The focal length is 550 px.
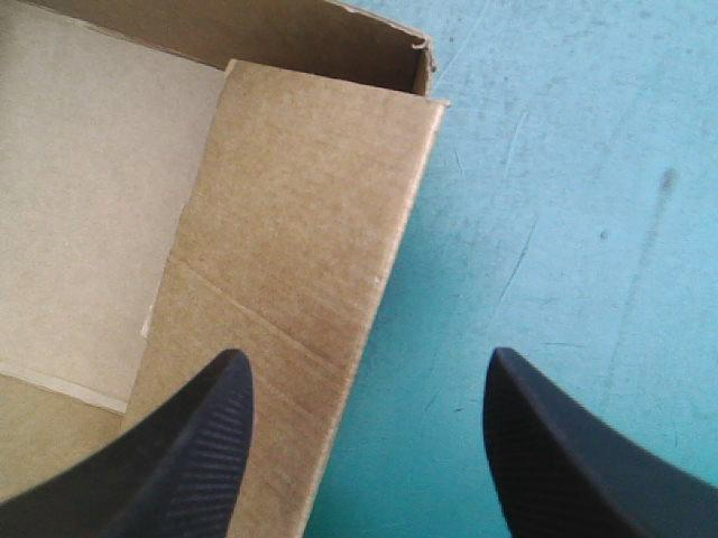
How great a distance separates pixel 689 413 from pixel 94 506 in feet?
0.905

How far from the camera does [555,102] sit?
10.15 inches

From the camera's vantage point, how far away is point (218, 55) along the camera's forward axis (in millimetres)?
242

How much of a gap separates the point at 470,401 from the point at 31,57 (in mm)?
267

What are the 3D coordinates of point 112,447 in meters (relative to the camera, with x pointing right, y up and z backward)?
(-0.035, -0.030, -0.081)

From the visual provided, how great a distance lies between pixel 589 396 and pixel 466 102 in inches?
5.94

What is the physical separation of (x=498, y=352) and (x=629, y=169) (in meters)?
0.180

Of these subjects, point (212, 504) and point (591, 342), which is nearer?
point (212, 504)

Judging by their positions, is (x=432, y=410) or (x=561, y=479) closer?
(x=561, y=479)

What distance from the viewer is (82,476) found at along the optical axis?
73 millimetres

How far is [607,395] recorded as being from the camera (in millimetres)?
264

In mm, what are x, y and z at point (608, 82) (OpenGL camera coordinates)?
(115, 73, -256)

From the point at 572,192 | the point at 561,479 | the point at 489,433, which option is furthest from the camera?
the point at 572,192

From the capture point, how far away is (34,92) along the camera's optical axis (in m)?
0.267

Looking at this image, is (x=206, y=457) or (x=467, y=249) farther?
(x=467, y=249)

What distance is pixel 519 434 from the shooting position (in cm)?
9.8

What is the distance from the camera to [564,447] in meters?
0.081

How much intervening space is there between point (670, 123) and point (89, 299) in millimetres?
285

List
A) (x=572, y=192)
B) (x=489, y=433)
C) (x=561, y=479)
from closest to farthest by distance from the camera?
(x=561, y=479) < (x=489, y=433) < (x=572, y=192)

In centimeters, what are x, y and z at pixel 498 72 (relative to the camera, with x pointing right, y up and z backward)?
(6.5, 7.9, -25.8)

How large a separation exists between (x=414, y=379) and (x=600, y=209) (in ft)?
0.390

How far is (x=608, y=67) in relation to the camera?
25.5 centimetres

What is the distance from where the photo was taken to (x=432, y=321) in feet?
0.878
